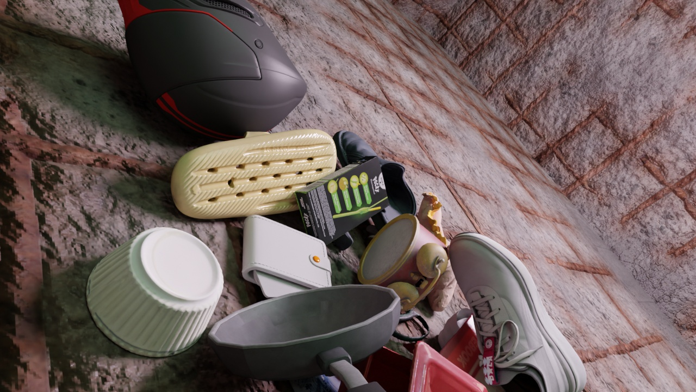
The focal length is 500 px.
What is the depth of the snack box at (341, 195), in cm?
71.2
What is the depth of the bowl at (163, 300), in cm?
45.1
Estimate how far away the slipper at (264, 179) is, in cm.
65.3
